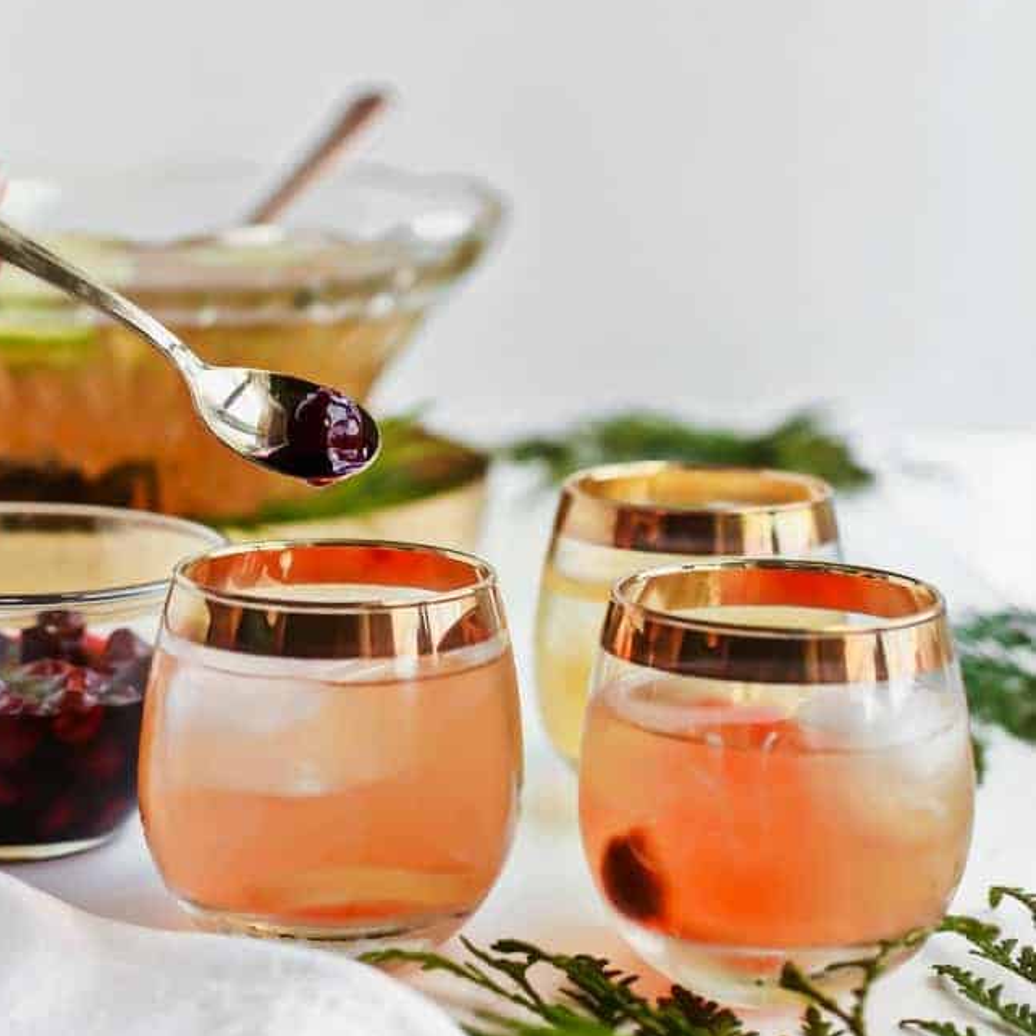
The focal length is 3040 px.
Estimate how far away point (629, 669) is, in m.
0.630
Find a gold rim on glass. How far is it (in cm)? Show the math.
Location: (778, 648)
Opposite edges: (606, 616), (947, 629)
Size in pixels = sqrt((947 - 606)^2 + (629 - 616)^2) = 341 px
Real size: about 7.0 cm
Depth = focal length * real size / size in pixels = 3040 * 7.0 / 341 = 62.4 cm
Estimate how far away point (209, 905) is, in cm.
64.0
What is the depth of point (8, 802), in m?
0.702
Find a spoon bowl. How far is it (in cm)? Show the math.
Location: (285, 422)
Opposite edges: (188, 383), (375, 454)
Size in pixels = sqrt((375 - 188)^2 + (454 - 383)^2) = 200 px
Real size: about 5.0 cm
Depth = focal length * real size / size in pixels = 3040 * 5.0 / 200 = 76.0 cm
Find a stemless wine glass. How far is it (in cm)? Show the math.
Location: (774, 766)
Opposite edges: (726, 996), (813, 564)
Size in pixels = sqrt((813 - 726)^2 + (996 - 564)^2) = 441 px
Real size: about 8.9 cm
Depth = focal length * real size / size in pixels = 3040 * 8.9 / 441 = 61.4 cm
